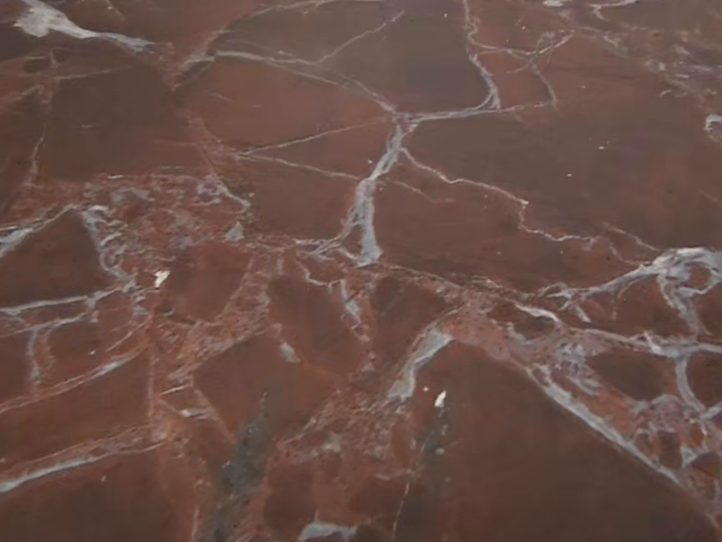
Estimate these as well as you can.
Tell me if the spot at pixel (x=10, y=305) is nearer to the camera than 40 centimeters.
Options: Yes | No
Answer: Yes
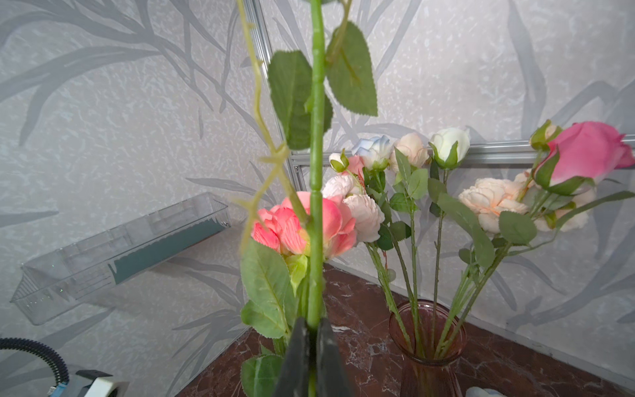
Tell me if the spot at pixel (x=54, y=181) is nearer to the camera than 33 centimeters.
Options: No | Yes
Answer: No
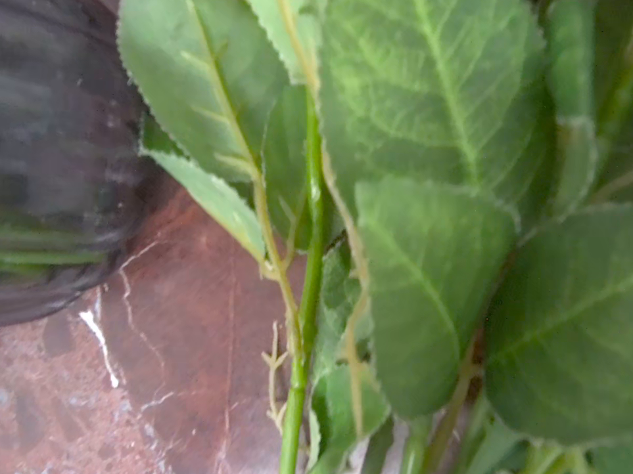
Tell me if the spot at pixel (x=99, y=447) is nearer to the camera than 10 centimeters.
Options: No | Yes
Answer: No
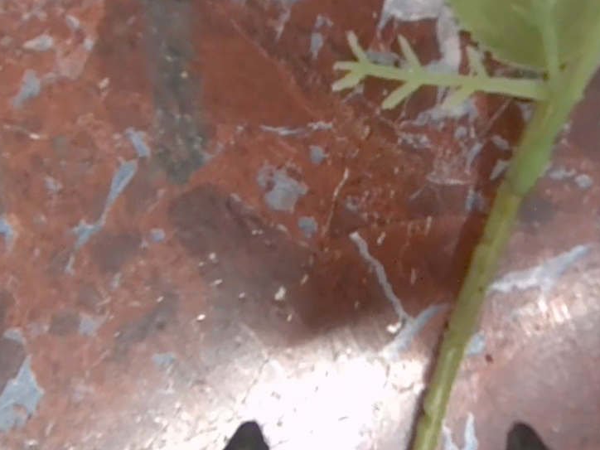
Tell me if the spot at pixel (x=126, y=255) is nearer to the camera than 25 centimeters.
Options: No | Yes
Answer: Yes
